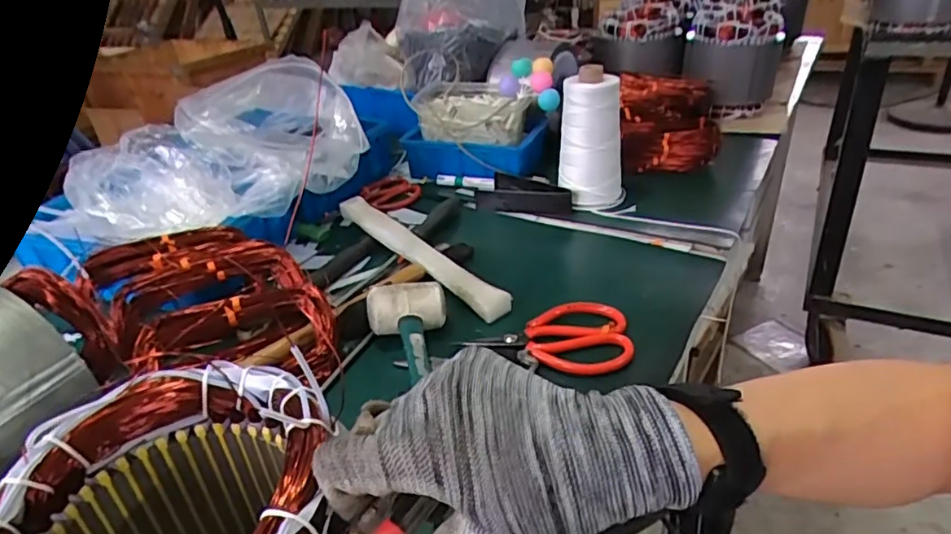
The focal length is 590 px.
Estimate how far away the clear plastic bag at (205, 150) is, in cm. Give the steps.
Edges: (52, 235), (350, 101)
True span ≈ 37.9 cm
Span in the image = √((350 − 52)² + (235 − 101)²) = 327 px
Depth = focal length × true span / span in the image = 590 × 37.9 / 327 = 68.4 cm
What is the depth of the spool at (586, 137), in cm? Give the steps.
Edges: (586, 64), (591, 209)
True span ≈ 18.6 cm
Span in the image = √((591 − 586)² + (209 − 64)²) = 145 px
Depth = focal length × true span / span in the image = 590 × 18.6 / 145 = 75.7 cm
